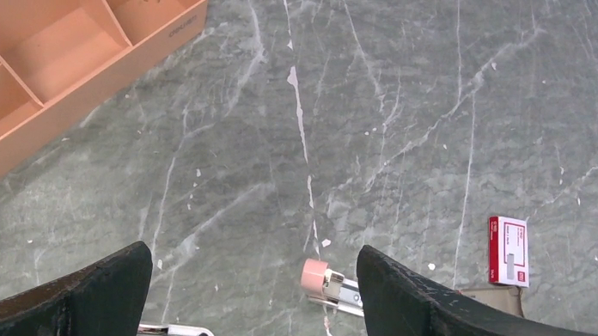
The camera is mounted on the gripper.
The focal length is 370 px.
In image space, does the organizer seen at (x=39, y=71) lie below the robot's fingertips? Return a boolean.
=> False
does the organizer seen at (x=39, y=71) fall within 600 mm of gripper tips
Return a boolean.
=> True
